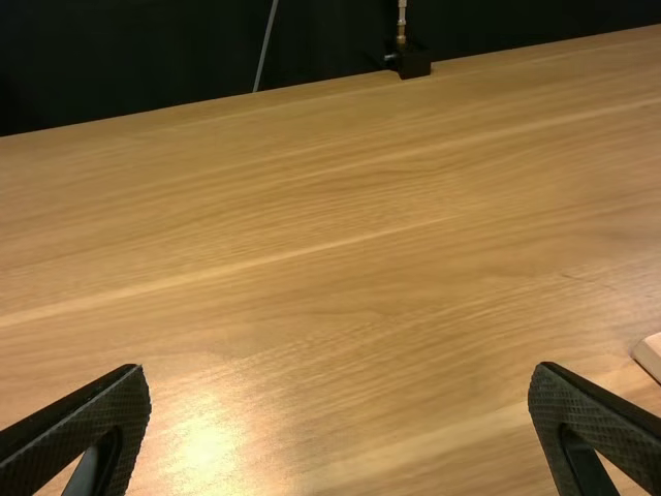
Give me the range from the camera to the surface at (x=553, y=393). 7.3 centimeters
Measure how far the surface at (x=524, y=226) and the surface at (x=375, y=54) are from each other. 49.0 centimeters
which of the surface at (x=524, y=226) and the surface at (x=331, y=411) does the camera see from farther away The surface at (x=524, y=226)
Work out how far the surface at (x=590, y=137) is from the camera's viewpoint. 41.2 centimeters
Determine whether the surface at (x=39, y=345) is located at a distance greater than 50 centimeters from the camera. No
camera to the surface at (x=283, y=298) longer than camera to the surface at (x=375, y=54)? No
